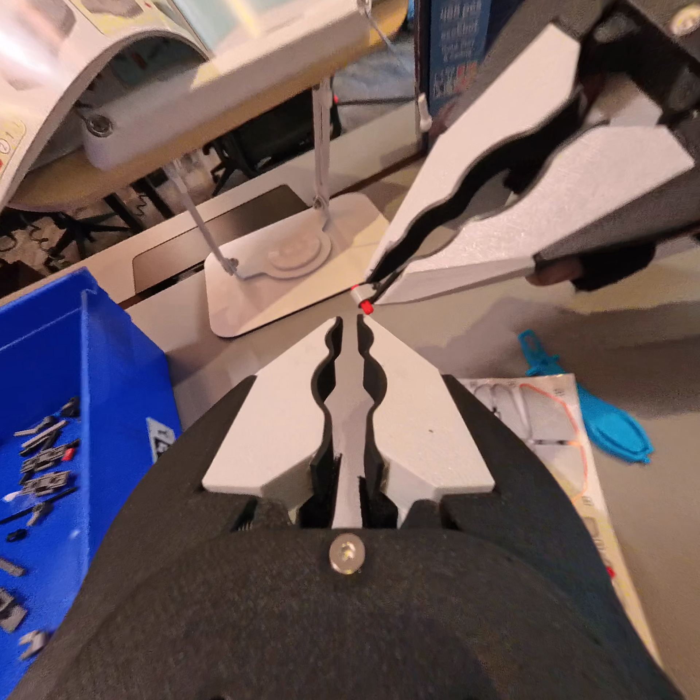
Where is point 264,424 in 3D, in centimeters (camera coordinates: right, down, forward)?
(-2.3, 2.0, 7.8)

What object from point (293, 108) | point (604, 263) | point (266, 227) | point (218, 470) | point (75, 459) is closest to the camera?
point (218, 470)

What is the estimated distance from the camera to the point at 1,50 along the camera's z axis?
0.427 feet

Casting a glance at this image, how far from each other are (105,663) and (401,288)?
0.122 metres

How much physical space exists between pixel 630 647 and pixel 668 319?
0.885ft

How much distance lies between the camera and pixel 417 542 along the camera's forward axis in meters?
0.051

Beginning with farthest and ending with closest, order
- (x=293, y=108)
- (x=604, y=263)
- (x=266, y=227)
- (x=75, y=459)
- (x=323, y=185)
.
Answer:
1. (x=293, y=108)
2. (x=266, y=227)
3. (x=323, y=185)
4. (x=75, y=459)
5. (x=604, y=263)

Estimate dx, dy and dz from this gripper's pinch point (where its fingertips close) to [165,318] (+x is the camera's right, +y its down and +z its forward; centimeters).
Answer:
(-21.3, -2.1, 18.8)

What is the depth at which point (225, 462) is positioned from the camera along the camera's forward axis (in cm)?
6.8

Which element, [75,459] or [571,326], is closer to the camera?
[571,326]

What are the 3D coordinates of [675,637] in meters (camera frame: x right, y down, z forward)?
(0.151, 0.133, 0.136)

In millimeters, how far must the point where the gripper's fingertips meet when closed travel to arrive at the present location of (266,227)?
302

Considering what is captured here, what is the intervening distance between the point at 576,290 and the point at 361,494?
0.786 ft

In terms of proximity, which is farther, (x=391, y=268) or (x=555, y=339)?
(x=555, y=339)

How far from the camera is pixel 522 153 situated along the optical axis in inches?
4.21

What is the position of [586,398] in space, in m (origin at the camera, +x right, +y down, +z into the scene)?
(0.156, 0.032, 0.194)

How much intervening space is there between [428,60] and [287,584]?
469 mm

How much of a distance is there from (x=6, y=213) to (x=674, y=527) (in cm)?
199.2

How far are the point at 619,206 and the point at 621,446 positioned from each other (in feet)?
0.520

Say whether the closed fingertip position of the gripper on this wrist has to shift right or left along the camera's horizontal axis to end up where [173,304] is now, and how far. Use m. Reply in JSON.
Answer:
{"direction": "left", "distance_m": 0.211}

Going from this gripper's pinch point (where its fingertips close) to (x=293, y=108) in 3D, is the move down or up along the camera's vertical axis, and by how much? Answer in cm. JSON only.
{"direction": "up", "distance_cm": 95.9}

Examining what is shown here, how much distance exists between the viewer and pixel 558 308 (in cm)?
24.2

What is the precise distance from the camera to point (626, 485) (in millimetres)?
170

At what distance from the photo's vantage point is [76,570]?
0.203m

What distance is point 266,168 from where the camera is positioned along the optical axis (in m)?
1.257

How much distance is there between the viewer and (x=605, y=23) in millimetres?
87

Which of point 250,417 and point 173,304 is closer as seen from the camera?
point 250,417
